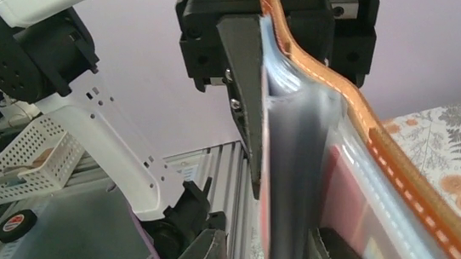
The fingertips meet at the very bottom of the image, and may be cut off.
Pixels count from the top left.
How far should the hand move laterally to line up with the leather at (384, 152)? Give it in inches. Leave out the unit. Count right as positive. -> +1.0
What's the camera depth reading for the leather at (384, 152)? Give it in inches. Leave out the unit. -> 3.2
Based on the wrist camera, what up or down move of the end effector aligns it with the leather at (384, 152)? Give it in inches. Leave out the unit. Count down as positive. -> -1.2
